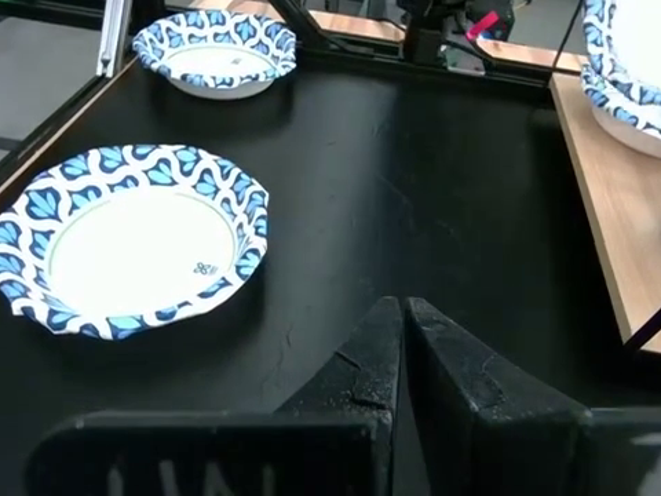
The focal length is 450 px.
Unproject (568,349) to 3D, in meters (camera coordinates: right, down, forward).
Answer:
(0.179, 0.076, 0.321)

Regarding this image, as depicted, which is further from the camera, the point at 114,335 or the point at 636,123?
the point at 636,123

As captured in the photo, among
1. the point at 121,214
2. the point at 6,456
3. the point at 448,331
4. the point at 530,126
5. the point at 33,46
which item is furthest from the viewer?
the point at 33,46

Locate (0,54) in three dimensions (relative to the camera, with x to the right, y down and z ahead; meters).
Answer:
(-1.429, -0.843, 2.068)

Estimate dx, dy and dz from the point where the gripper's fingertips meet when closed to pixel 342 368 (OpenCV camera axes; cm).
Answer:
(-1.8, 0.0, -3.8)

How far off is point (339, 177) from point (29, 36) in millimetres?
2439

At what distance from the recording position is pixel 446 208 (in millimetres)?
423

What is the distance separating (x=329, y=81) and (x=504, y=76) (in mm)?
240

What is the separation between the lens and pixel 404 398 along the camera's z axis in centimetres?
29.8

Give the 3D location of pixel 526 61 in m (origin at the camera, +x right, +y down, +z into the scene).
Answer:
(0.286, -0.272, 0.628)

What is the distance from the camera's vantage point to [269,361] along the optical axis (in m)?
0.305

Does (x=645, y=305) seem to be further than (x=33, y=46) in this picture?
No

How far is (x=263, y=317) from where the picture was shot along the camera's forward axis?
1.081 feet

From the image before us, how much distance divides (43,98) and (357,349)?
2162 mm

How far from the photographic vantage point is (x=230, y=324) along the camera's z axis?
1.062ft

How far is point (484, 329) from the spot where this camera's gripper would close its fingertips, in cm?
24.6

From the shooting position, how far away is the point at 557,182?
1.520ft

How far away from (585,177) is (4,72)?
232.2cm

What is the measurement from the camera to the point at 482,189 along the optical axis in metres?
0.447

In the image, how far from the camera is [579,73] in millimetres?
603

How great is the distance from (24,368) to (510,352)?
1.066ft

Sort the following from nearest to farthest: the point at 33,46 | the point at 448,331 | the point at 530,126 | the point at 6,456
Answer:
the point at 448,331 < the point at 6,456 < the point at 530,126 < the point at 33,46

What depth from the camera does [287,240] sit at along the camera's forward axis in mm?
383

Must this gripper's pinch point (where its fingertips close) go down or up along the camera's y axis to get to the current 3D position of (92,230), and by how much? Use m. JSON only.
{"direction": "up", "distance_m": 0.032}

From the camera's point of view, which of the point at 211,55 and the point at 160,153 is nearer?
the point at 160,153

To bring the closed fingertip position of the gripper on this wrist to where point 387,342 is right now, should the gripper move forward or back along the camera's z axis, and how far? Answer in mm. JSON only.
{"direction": "back", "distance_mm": 29}

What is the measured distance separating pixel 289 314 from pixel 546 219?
0.267m
